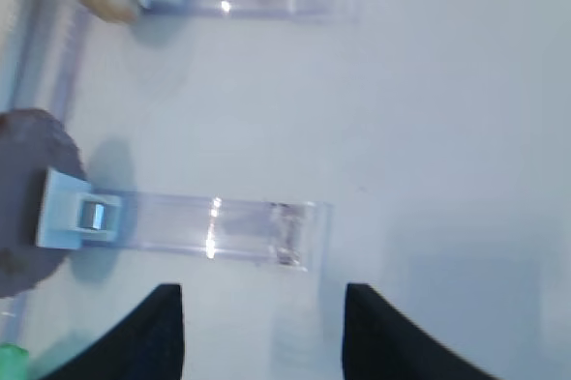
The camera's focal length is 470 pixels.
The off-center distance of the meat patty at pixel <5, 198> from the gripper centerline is 4.3 in to the left.
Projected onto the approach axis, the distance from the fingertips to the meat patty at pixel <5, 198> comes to 3.4 in.
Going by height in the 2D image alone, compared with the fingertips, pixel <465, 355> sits lower.
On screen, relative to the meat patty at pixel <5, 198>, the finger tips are lower.
